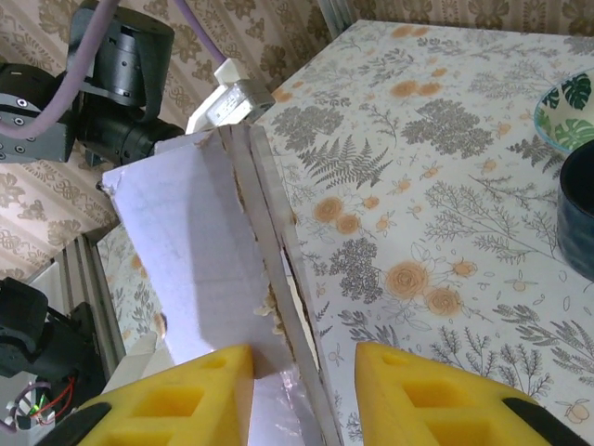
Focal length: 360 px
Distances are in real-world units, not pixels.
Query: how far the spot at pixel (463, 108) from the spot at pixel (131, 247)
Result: 56 centimeters
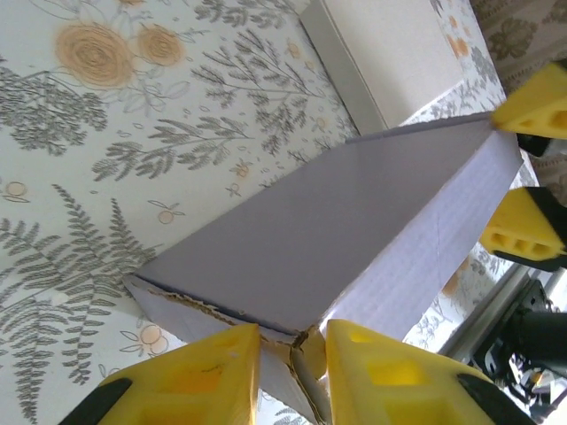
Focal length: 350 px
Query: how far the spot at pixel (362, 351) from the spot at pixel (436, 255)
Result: 8 centimeters
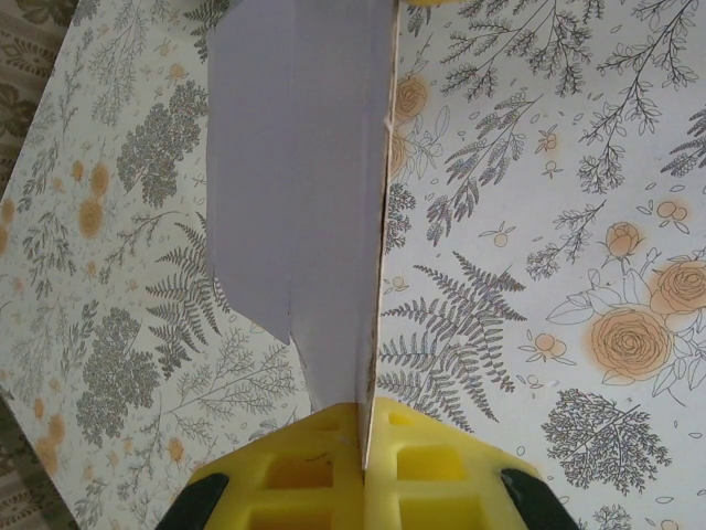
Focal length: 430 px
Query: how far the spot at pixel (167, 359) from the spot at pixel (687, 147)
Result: 42 centimeters
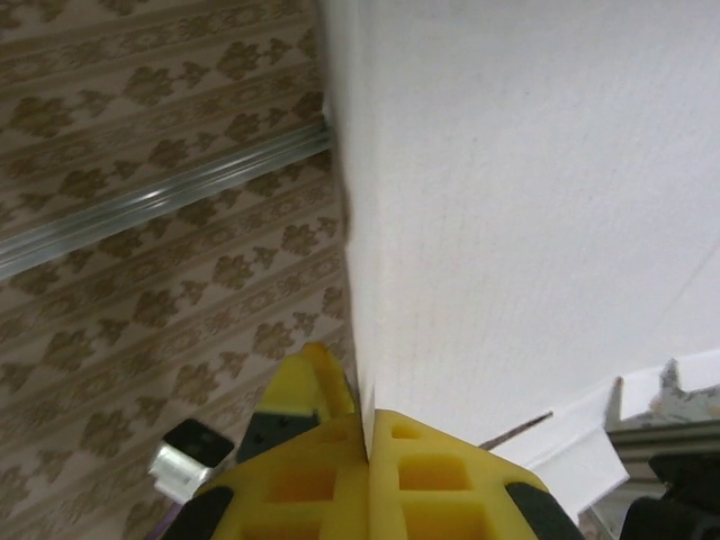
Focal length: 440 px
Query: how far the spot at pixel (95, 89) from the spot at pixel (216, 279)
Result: 33 centimeters
